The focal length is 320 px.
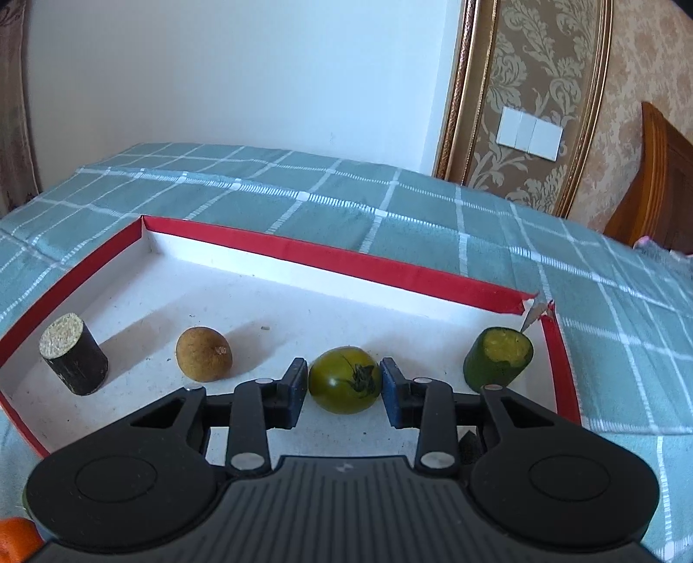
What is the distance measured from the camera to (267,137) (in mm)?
699

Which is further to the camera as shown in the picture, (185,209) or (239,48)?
(239,48)

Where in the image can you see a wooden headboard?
[663, 182]

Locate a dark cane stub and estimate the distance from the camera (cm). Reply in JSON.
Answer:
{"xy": [74, 354], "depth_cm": 12.2}

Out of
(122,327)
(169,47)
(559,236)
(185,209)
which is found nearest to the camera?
(122,327)

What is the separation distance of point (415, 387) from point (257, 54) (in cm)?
76.5

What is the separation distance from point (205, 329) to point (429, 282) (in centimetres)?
13.9

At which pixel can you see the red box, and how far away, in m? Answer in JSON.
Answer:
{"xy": [390, 271], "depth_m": 0.210}

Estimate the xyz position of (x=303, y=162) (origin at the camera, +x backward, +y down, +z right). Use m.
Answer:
(-0.454, -0.187, -0.059)

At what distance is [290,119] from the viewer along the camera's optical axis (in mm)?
674

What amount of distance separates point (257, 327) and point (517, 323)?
0.17 meters

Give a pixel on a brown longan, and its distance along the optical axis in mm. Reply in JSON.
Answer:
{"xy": [204, 354], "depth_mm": 148}

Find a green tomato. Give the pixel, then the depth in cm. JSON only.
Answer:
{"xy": [345, 380], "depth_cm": 12.5}

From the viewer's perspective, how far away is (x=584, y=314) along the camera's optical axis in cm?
24.4

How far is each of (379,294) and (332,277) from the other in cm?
3.3

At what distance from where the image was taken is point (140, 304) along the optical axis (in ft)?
0.65

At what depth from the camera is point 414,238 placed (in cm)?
31.0

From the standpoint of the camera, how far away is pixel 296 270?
0.729 feet

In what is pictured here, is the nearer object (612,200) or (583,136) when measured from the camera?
(583,136)

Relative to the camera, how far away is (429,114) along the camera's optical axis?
2.149ft

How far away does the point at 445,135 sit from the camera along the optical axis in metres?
0.60

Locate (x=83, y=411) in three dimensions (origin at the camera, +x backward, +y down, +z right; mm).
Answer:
(-127, 68, -144)
